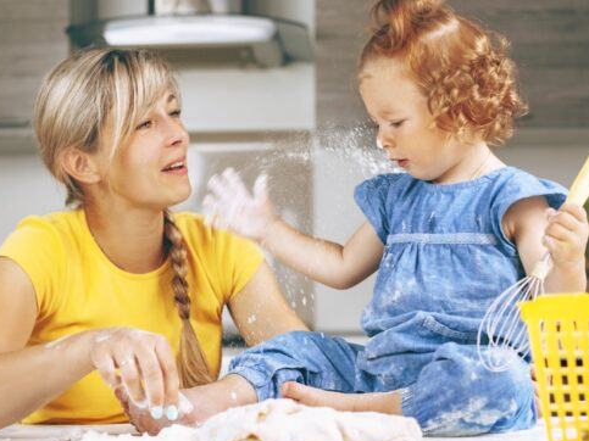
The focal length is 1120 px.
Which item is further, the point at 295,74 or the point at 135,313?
the point at 295,74

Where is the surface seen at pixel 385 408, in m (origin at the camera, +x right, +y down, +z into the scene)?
(0.10, 0.21, 1.24)

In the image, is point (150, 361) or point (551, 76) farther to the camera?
point (551, 76)

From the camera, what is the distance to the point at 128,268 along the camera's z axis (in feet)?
5.56

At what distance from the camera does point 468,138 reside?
59.3 inches

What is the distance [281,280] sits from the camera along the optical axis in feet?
5.94

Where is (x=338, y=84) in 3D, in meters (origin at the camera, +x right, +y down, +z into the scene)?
(0.13, -0.41, 3.35)

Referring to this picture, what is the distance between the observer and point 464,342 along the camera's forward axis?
1360mm

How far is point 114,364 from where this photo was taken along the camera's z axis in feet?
3.75

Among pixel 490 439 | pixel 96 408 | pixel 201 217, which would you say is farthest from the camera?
pixel 201 217

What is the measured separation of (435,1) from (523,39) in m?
1.81

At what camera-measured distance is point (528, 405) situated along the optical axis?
118 centimetres

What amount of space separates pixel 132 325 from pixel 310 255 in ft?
0.90

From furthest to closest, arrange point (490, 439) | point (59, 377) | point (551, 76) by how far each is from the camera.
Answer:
point (551, 76), point (59, 377), point (490, 439)

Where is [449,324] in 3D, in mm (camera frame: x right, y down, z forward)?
(189, 128, 1367)

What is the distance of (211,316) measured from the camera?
67.2 inches

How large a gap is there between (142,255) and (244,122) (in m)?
1.94

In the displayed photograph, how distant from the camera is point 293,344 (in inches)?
56.6

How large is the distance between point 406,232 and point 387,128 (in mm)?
144

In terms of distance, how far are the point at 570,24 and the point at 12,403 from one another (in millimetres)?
2436

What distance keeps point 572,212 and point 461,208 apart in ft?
1.14

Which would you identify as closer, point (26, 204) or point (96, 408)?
point (96, 408)

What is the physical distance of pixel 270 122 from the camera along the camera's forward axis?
3.61 m
